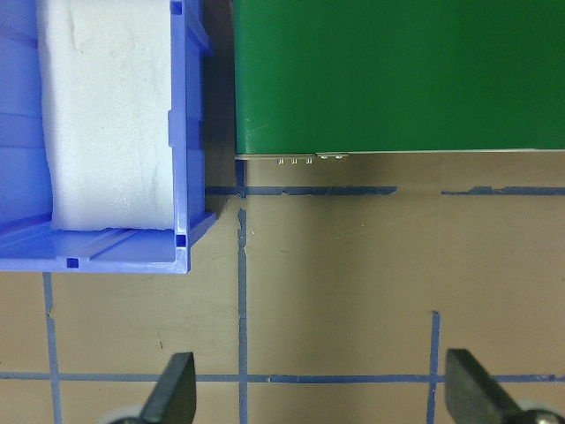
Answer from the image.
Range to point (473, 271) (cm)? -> approximately 49.9 centimeters
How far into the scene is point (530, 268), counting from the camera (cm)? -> approximately 49.9 centimeters
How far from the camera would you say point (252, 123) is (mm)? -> approximately 404 millimeters
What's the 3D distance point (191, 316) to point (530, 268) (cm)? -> approximately 42.0 centimeters
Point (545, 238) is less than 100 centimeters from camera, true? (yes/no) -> yes
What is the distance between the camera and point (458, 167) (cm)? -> approximately 48.2 centimeters
